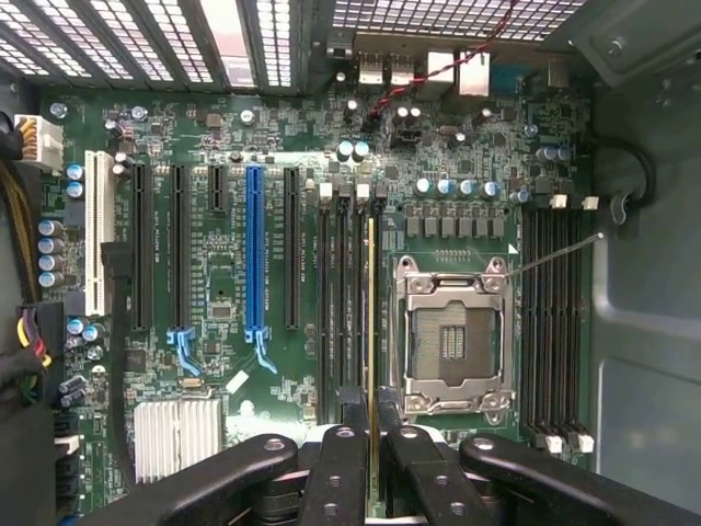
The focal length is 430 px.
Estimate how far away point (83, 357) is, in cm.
23.8
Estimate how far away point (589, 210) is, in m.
0.272
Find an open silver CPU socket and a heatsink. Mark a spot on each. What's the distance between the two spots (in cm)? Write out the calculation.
Open silver CPU socket: at (452, 335), depth ≈ 26.0 cm
Heatsink: at (176, 432), depth ≈ 23.9 cm
Gap in the image plane ≈ 16.6 cm
Depth gap = 26.0 − 23.9 = 2.1 cm
Straight-line distance = √(gap in the image plane² + depth gap²) = √(16.6² + 2.1²) = 16.7 cm
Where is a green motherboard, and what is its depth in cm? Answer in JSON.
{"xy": [220, 296], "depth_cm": 24.6}
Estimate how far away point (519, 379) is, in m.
0.268
